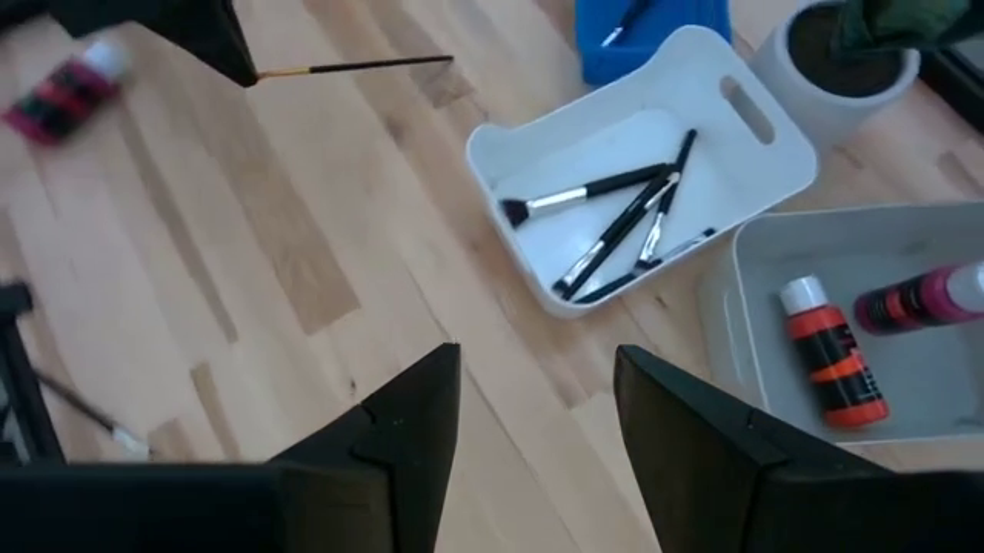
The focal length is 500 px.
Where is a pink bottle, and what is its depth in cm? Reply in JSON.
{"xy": [934, 300], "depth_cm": 29.2}
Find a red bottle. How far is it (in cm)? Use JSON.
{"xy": [852, 401], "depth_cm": 31.5}
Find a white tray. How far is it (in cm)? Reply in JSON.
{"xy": [612, 132], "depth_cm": 40.5}
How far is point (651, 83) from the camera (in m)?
0.382
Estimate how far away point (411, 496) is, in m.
0.068
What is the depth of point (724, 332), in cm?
32.1
